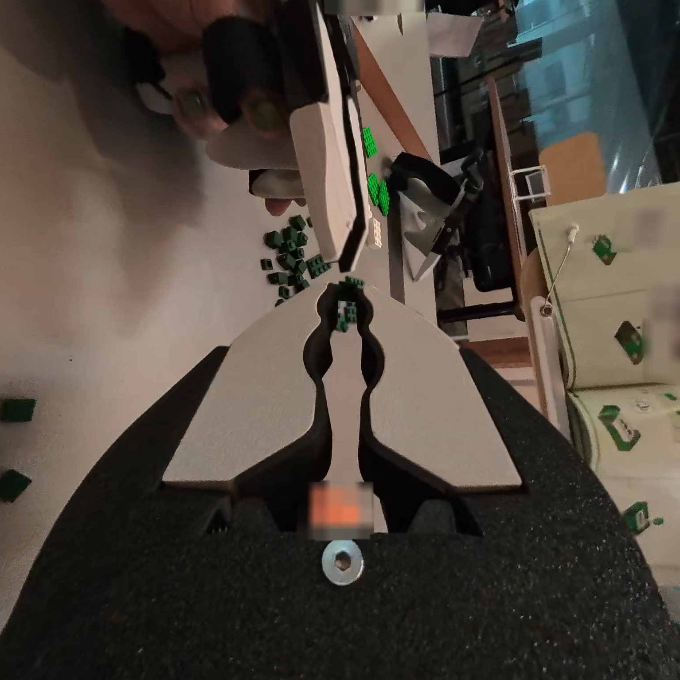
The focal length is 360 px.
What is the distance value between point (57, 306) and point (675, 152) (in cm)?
469.1

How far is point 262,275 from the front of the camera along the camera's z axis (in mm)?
252

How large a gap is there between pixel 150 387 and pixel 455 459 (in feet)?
0.519

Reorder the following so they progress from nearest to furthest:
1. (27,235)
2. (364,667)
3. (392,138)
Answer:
(364,667) < (27,235) < (392,138)

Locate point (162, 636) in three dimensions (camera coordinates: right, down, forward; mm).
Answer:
(-21, 35, 46)

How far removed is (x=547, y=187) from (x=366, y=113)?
1.607 meters

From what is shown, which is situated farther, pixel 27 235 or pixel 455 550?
pixel 27 235

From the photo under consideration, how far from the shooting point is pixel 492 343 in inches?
94.74

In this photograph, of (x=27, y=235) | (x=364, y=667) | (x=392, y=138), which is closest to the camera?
(x=364, y=667)

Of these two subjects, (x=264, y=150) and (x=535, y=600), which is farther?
(x=264, y=150)

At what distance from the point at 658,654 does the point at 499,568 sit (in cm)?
2.0

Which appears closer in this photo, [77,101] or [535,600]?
[535,600]

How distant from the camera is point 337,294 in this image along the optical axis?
0.417 ft

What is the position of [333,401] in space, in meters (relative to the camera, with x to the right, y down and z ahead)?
(-0.005, 0.051, 0.313)

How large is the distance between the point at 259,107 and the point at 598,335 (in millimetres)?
354

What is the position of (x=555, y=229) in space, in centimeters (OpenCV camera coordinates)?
(22.4, -11.7, 35.7)

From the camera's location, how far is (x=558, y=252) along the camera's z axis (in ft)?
1.157

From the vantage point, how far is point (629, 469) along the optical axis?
0.313 meters

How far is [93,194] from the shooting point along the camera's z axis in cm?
16.1

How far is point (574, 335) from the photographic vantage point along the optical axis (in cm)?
34.0

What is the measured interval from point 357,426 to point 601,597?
0.297m

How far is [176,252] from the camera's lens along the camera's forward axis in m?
0.195

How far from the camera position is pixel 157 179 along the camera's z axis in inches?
7.41
